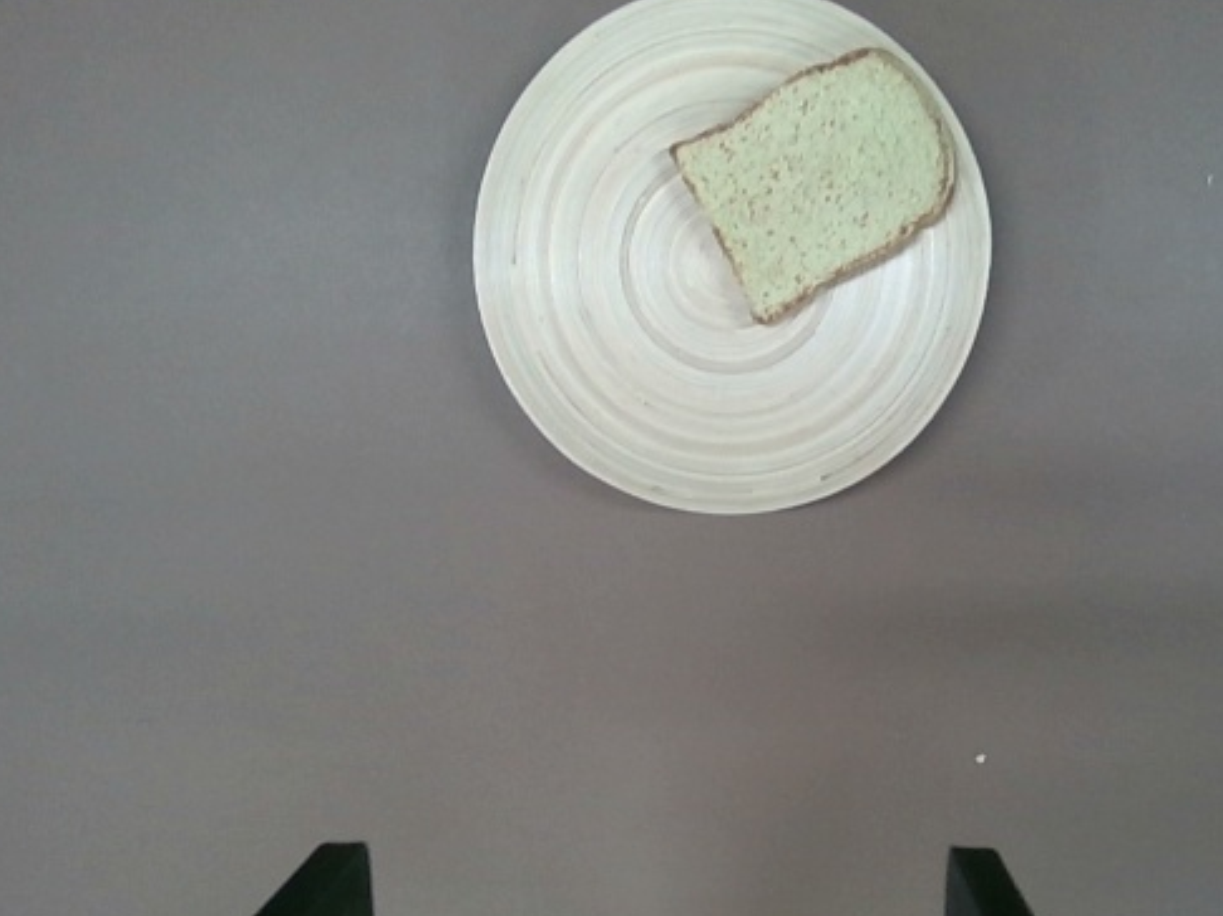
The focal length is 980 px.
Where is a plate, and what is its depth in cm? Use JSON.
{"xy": [625, 338], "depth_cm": 60.7}
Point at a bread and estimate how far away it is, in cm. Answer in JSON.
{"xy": [816, 184], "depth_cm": 56.1}
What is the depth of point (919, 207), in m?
0.553
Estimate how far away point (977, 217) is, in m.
0.563
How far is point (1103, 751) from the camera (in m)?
0.664
